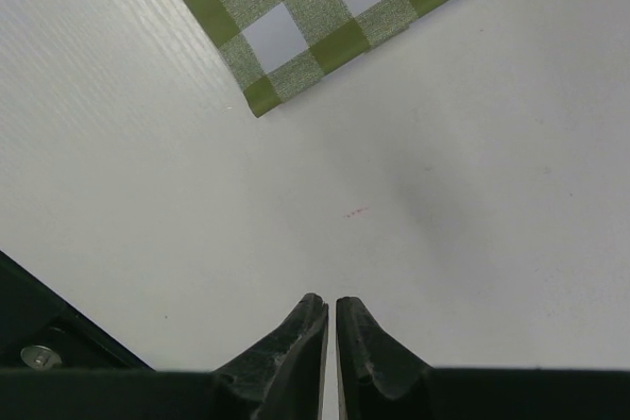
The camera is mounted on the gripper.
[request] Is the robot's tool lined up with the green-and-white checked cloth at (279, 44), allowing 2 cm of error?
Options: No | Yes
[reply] No
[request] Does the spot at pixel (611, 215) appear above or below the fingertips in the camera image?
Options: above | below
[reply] above
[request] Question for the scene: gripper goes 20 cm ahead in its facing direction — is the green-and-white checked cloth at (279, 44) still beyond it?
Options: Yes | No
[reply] No
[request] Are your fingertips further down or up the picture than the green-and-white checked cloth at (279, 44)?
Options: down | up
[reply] down
